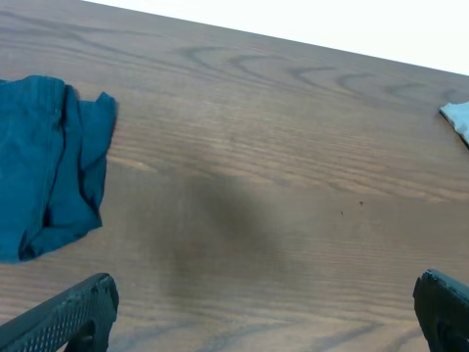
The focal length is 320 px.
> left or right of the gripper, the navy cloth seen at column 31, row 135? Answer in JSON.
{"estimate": "left"}
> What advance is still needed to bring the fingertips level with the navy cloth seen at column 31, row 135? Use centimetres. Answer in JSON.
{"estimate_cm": 27.3}
